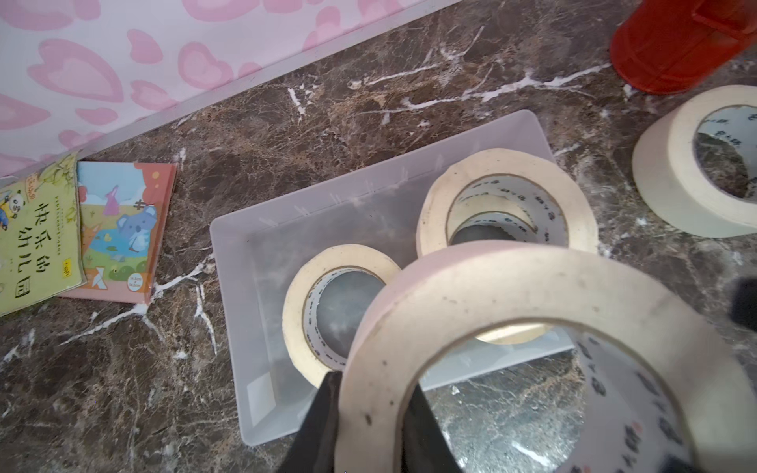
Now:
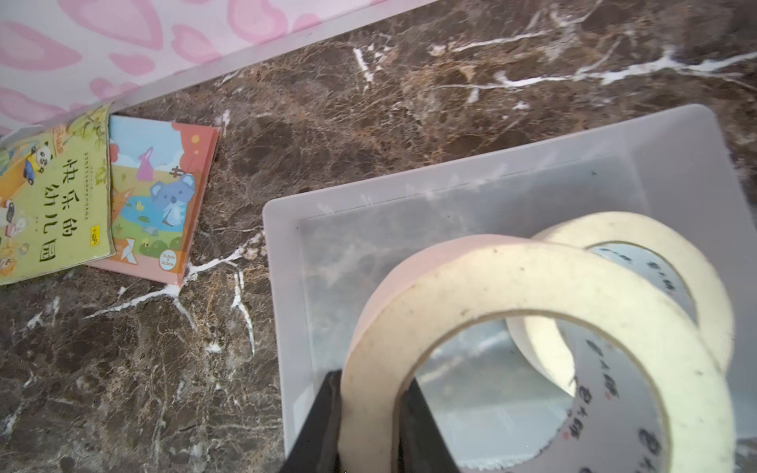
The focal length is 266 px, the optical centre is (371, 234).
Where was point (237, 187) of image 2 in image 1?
[195, 212]
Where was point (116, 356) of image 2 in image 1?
[90, 375]
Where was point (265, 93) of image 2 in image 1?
[215, 131]
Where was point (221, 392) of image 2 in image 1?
[188, 393]
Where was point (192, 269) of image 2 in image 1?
[158, 287]
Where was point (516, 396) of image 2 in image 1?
hidden
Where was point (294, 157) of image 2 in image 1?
[243, 182]
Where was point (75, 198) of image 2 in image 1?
[47, 237]
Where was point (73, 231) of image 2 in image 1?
[47, 266]
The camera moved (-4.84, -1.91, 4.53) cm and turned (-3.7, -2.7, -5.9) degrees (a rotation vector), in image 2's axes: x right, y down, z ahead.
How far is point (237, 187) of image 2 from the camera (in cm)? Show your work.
Match in image 1: (195, 212)
Lens distortion: small
Corrected for the turn = (195, 212) rotated by (3.7, 2.7, 5.9) degrees = (215, 178)
Shift in x = 215 − 237 = -22 px
Pixels from centre = 215 − 371 = -156 px
Depth = (focal length × move right − pixels from centre × move ahead) ÷ shift = (266 × (-4.84) − (-156) × 4.53) ÷ (-22) = (-1287.44 − (-706.68)) ÷ (-22) = -580.76 ÷ (-22) = 26.4 cm
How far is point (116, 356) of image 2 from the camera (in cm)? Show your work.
Match in image 1: (90, 375)
Lens distortion: small, but non-square pixels can throw off triangulation
Depth ≈ 24.6 cm
